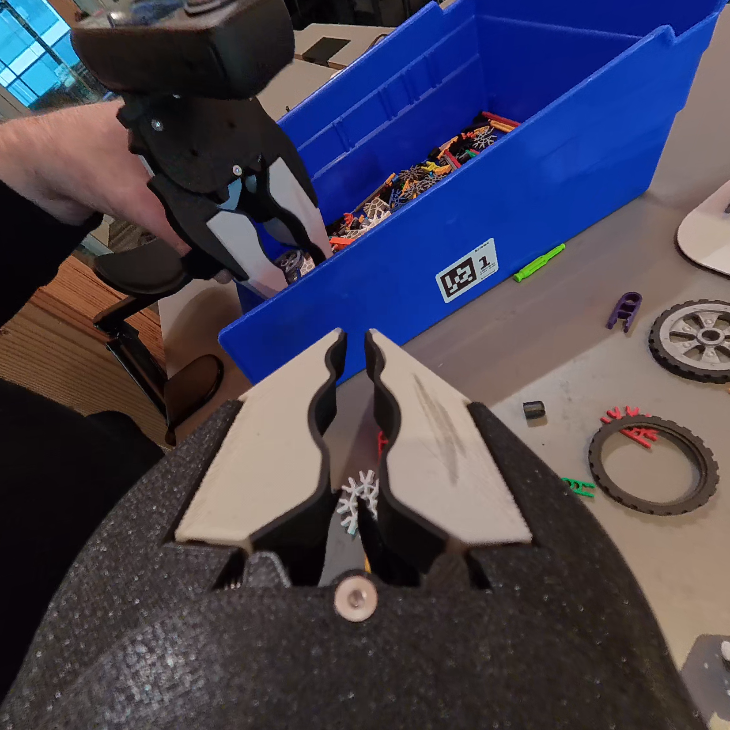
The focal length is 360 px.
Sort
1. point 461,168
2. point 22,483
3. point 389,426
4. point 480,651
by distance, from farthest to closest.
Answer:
point 22,483, point 461,168, point 389,426, point 480,651

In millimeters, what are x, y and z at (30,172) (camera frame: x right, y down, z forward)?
(-220, -125, 233)

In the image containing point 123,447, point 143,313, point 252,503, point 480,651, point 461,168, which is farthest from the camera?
point 143,313

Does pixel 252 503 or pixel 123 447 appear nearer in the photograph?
pixel 252 503

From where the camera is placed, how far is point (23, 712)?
42mm

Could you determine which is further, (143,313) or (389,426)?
(143,313)

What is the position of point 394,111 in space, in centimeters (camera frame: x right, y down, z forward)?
(2.6, -22.6, 32.6)

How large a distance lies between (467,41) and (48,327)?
0.623m

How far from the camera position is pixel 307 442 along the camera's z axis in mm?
82

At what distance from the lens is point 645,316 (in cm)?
20.0

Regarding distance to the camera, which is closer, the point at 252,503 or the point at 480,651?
the point at 480,651

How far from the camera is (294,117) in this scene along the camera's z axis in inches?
12.07

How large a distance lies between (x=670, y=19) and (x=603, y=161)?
64 mm

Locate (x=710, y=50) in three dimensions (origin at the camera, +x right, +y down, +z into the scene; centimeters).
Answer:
(26.1, -23.6, 27.8)

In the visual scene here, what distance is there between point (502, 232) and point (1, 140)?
1.049ft

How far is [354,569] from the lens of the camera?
195 millimetres

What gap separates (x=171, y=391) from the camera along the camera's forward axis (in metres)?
0.347

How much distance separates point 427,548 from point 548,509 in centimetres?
2.4

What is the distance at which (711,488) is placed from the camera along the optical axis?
0.147 metres

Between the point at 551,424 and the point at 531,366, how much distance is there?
0.038 metres

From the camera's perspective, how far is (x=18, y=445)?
0.218m

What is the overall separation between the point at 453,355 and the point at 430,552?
0.597 ft

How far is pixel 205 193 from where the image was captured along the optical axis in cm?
20.8
